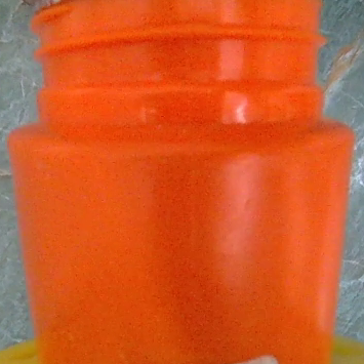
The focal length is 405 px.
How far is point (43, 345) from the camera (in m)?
0.060
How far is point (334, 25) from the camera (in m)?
0.119
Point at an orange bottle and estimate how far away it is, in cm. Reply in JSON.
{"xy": [180, 234], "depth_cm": 4.8}
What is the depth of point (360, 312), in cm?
14.2
